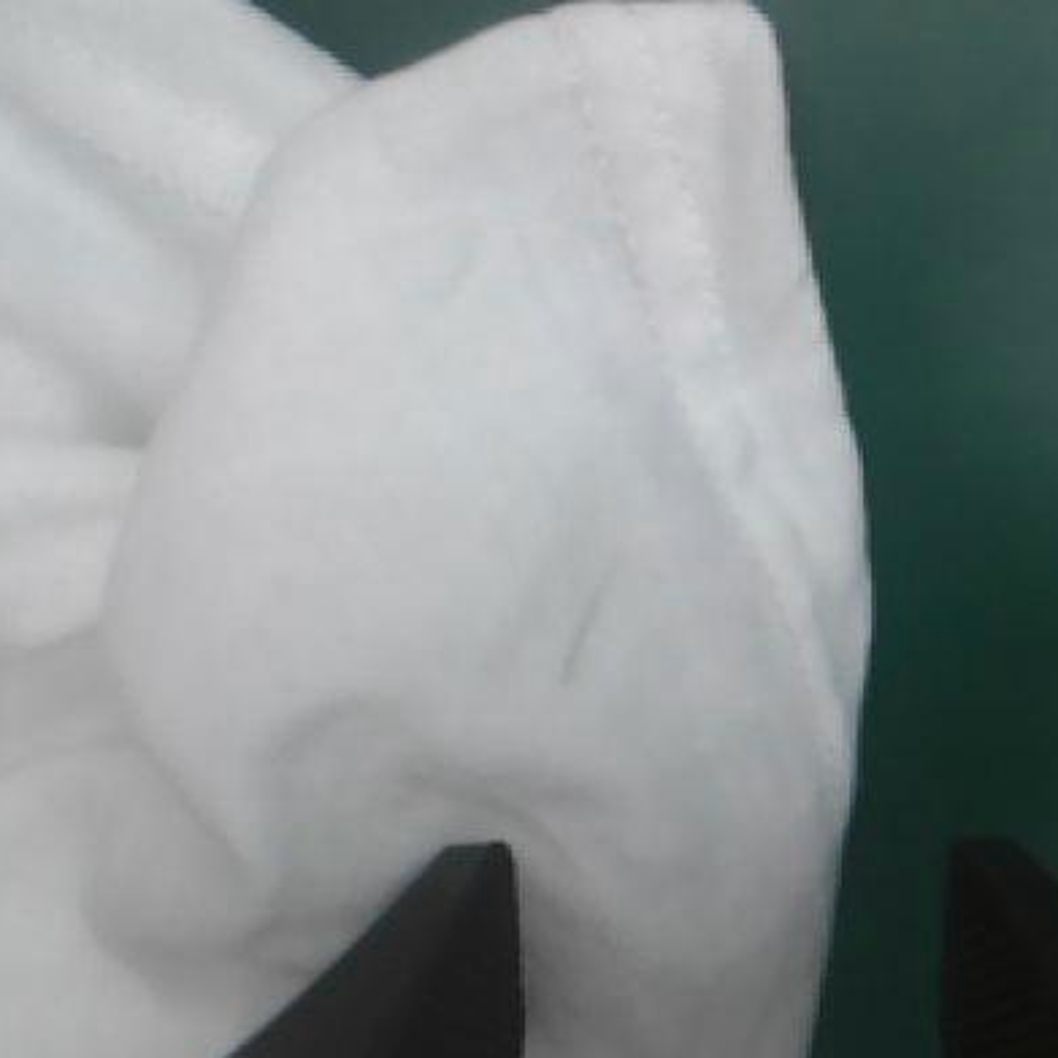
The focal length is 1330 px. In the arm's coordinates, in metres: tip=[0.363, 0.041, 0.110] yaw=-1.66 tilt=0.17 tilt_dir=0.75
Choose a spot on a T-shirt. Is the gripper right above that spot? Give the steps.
T-shirt: pixel (596, 623)
Spot straight below the gripper: (727, 886)
Error right in the image: about -0.013 m
Error up in the image: about 0.026 m
Image right, in the arm's axes = (cos(yaw), sin(yaw)) = (cos(-1.66), sin(-1.66)) = (-0.089, -0.996)
Image up, in the arm's axes = (-sin(yaw), cos(yaw)) = (0.996, -0.089)
Move = error right * image right + error up * image up = -0.013 * (-0.089, -0.996) + 0.026 * (0.996, -0.089) = (0.027, 0.011) m
New position = tip + move = (0.363, 0.041) + (0.027, 0.011) = (0.390, 0.052) m
Length of the move = sqrt(0.027^2 + 0.011^2) = 0.029 m
Lined up (within 0.02 m)? 0.029 >= 0.02, so no
